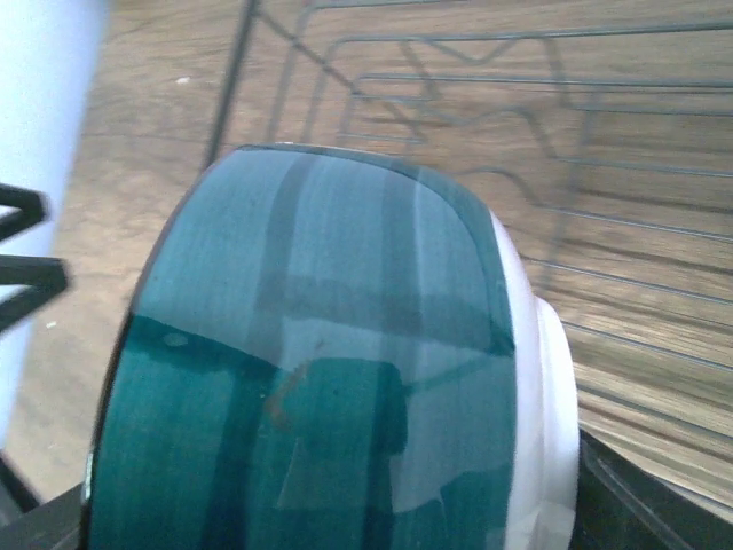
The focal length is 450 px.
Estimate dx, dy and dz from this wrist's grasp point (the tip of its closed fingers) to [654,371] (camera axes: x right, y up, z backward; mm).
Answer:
(153, -17, -141)

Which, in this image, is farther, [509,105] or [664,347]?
[509,105]

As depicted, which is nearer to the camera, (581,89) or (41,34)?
(581,89)

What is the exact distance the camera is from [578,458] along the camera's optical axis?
0.226 ft

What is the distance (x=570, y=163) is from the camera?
27.0cm

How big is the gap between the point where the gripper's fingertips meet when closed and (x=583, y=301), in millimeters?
207

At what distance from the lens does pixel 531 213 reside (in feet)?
0.916

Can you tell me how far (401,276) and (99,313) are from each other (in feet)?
1.877

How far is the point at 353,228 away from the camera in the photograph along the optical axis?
0.228 ft

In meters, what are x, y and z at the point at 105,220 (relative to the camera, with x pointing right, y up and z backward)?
(-0.319, 0.067, -0.548)

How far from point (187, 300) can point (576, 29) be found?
306mm

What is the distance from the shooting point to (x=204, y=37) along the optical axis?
1.586 feet

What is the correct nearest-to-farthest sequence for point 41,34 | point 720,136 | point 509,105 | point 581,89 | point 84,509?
1. point 84,509
2. point 720,136
3. point 581,89
4. point 509,105
5. point 41,34

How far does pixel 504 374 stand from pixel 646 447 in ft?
0.755

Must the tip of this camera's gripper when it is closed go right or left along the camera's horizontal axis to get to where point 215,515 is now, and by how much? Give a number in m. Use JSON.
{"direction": "left", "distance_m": 0.020}

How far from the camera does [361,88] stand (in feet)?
1.187

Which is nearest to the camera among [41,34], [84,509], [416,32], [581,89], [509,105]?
[84,509]

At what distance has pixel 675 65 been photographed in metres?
0.246

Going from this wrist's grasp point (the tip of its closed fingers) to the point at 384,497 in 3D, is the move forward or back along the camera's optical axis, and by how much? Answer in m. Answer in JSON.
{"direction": "back", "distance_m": 0.041}

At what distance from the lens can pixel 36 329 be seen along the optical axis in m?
0.617

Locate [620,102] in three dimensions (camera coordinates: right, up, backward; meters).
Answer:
(0.150, 0.101, -0.259)

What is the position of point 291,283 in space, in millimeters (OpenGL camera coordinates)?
(-10, -1, -64)

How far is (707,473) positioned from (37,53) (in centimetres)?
83.6

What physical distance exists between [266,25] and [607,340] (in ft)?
1.336

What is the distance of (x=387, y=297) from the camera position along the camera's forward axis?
2.49 inches

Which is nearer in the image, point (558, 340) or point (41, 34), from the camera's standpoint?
point (558, 340)
